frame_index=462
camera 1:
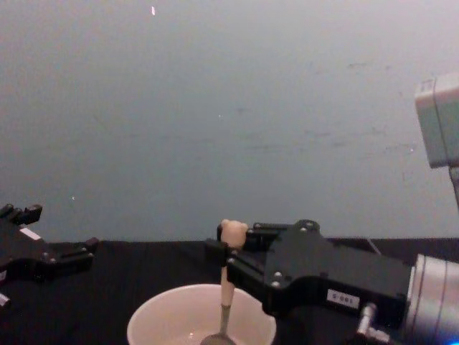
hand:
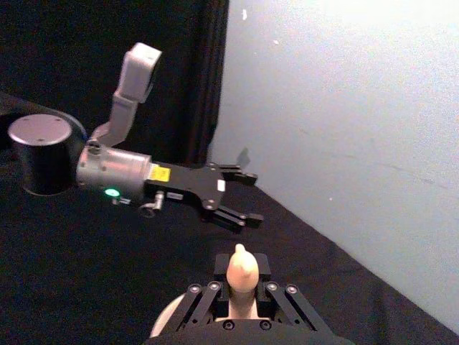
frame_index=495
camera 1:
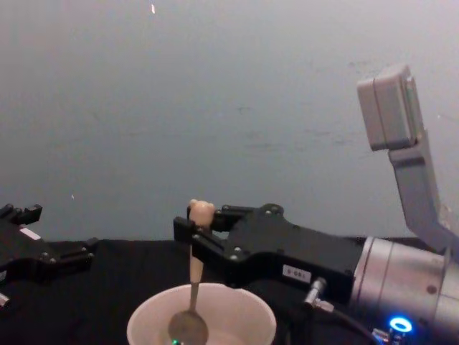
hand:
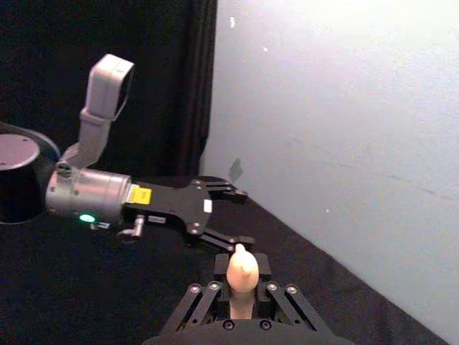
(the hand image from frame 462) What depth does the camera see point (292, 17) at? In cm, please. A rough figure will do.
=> Approximately 65 centimetres.
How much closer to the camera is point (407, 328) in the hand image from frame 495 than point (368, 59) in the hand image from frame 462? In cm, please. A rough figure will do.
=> 12 centimetres.
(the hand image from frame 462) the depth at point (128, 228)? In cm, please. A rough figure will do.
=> Approximately 47 centimetres.
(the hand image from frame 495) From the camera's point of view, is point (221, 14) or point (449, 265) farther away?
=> Point (221, 14).
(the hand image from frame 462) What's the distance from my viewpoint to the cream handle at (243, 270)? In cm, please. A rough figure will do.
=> Approximately 14 centimetres.
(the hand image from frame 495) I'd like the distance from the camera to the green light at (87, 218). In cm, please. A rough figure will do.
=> Approximately 30 centimetres.
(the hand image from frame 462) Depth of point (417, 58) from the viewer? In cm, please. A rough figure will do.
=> Approximately 42 centimetres.
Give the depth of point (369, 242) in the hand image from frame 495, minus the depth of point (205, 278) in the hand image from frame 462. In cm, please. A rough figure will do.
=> 7 centimetres.
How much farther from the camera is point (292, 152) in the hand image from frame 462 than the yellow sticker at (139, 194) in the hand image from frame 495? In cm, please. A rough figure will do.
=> 34 centimetres.
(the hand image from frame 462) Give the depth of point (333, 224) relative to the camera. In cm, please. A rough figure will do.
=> Approximately 56 centimetres.
